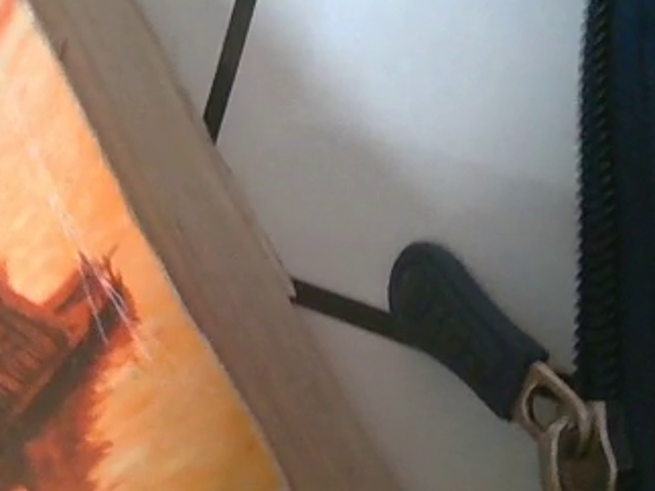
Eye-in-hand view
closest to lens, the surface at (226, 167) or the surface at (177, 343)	the surface at (177, 343)
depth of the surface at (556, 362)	11 cm
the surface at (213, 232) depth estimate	11 cm
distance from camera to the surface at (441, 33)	12 cm
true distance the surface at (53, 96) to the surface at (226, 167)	3 cm
